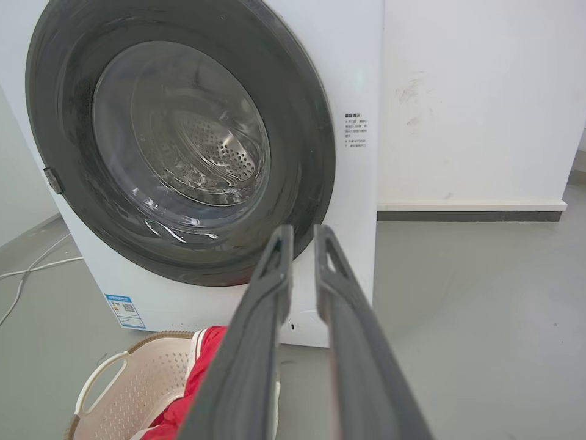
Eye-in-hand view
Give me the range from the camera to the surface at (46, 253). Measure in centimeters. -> Looks like 120.5 cm.
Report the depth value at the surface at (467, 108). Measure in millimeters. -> Roughly 904 mm from the viewpoint.
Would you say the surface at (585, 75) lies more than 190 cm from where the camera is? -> no
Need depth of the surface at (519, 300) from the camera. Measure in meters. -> Its depth is about 0.766 m.
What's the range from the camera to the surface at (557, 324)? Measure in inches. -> I'd estimate 27.1 in.
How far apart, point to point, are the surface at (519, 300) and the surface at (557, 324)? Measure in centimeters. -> roughly 9.6 cm
